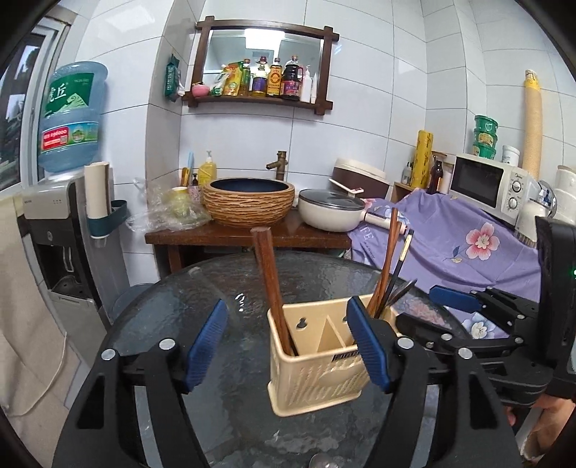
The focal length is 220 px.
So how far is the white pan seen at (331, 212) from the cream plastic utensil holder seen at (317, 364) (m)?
My estimate is 0.677 meters.
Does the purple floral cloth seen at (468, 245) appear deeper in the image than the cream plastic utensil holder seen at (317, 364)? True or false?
True
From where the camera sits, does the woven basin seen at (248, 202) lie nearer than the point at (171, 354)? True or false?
False
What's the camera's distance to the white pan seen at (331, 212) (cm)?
Looks like 80.4 centimeters.
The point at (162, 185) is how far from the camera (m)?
I'd estimate 0.746 meters.
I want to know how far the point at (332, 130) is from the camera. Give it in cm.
I'd estimate 109.6 centimeters.
